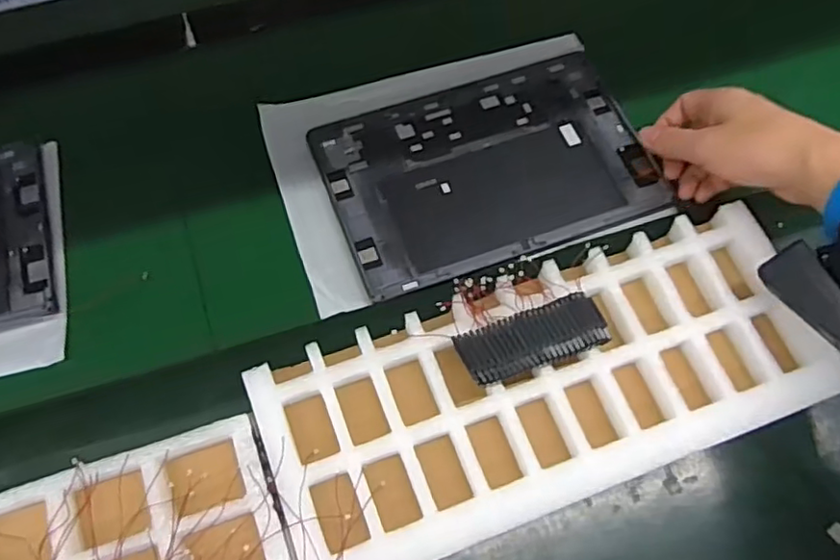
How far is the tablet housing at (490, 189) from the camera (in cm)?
49.2
